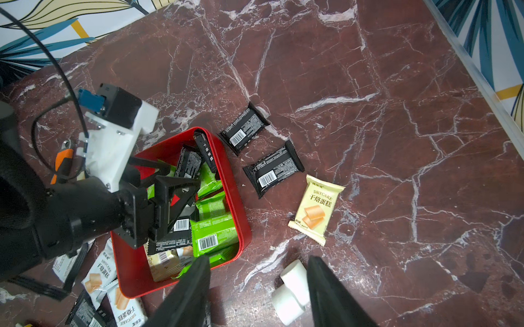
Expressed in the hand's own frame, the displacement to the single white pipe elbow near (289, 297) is 4.0 cm right, 16.4 cm down and 7.6 cm forward.
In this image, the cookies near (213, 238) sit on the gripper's left.
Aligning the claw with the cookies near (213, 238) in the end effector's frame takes 6.4 cm left and 12.3 cm down.
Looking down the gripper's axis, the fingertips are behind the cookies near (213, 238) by 12.7 cm.
